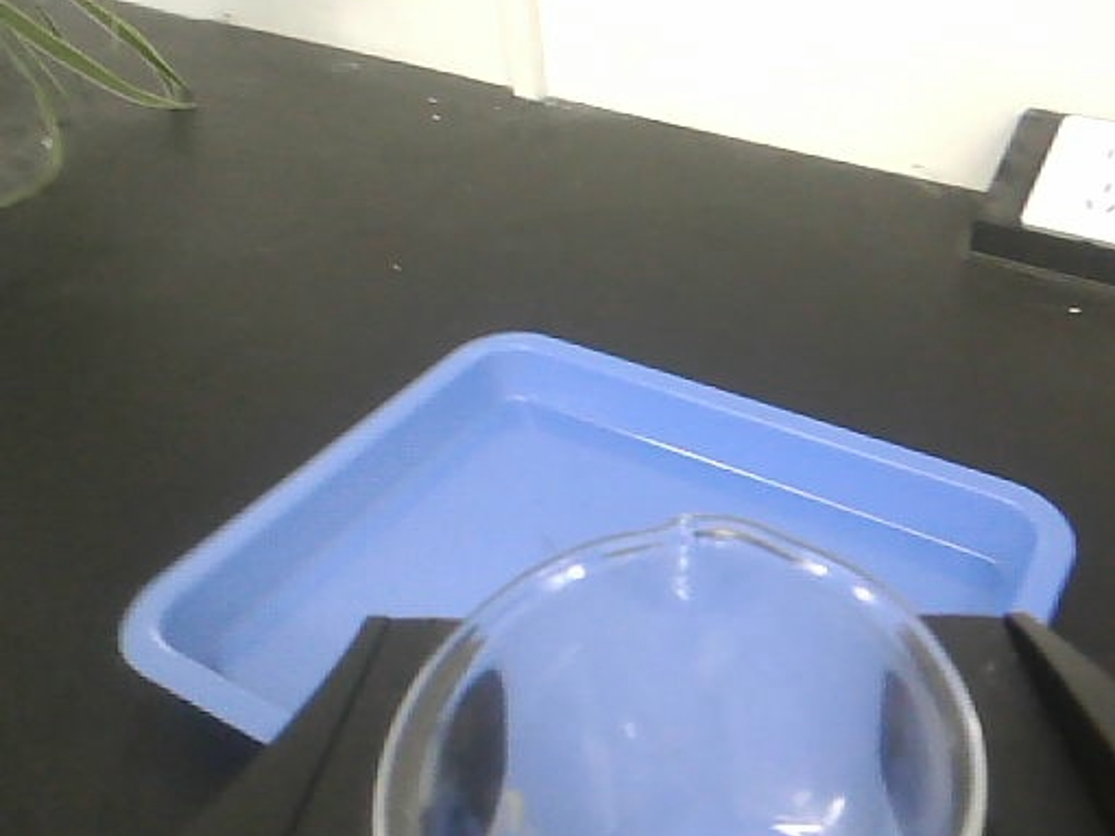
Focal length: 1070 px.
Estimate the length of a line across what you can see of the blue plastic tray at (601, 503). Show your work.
Physical size ≈ 33.0 cm
Opposite edges: (166, 571), (920, 454)
Size in the image = √((920 − 166)² + (571 − 454)²) = 763 px
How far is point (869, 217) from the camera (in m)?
0.762
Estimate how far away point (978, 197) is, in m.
0.787
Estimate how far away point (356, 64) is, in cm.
102.3
